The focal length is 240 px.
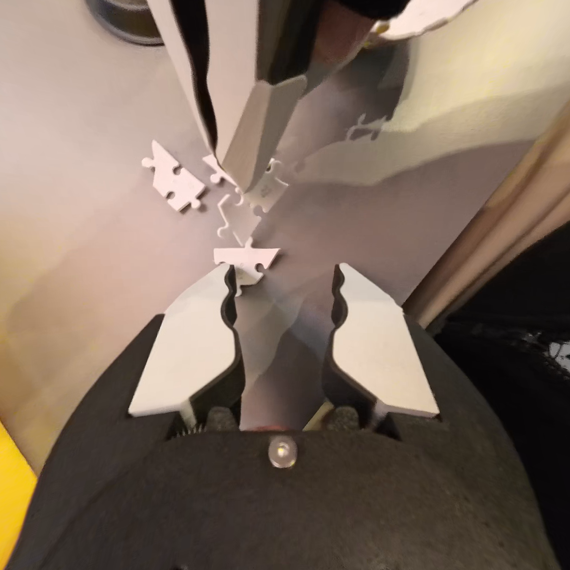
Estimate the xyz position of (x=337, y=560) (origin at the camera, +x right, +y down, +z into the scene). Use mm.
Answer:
(8, 42, 37)

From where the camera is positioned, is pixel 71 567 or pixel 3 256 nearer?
pixel 71 567

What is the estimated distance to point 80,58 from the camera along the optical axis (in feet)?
0.492

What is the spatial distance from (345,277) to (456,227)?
3.44 inches

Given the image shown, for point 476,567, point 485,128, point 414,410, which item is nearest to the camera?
point 476,567

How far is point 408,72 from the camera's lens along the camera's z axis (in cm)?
14.5

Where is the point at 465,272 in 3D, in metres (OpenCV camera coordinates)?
(0.112, -0.008, 0.149)

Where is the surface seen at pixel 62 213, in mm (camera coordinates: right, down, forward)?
(-139, -45, 149)

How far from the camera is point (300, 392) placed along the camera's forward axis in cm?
14.5

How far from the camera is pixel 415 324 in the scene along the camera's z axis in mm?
86

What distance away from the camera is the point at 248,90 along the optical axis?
0.194 feet

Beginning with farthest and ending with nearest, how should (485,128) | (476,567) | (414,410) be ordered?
(485,128) > (414,410) > (476,567)

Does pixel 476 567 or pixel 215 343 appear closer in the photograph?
pixel 476 567

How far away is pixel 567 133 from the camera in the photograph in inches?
5.76

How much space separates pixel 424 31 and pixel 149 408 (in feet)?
0.620

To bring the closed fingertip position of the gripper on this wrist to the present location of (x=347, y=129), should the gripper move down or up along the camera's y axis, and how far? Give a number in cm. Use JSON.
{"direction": "up", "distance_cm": 8.4}

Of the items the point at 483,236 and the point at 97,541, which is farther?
the point at 483,236

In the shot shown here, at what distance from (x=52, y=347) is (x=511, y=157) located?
0.303 metres

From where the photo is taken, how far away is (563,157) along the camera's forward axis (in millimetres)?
147

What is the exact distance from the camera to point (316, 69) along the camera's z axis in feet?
0.245

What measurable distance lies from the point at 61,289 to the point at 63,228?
0.038m

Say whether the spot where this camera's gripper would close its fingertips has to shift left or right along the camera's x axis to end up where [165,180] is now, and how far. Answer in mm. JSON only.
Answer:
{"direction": "left", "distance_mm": 74}

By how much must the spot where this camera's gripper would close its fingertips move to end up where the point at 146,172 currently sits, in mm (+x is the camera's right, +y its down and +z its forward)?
(-86, -60, 6)

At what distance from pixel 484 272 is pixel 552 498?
11.2 cm

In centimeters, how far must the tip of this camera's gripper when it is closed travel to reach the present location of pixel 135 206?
10.1

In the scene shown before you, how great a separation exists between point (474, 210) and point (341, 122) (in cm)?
9.6

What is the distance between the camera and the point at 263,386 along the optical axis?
145 millimetres
